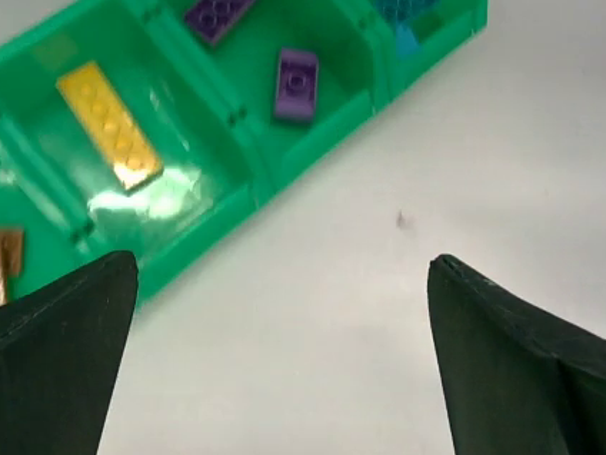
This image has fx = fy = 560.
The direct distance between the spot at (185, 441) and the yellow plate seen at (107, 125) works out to 24 cm.
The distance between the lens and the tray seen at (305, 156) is 41 cm.
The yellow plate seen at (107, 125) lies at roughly 41 cm from the camera.
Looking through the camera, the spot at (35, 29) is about 34 cm away.
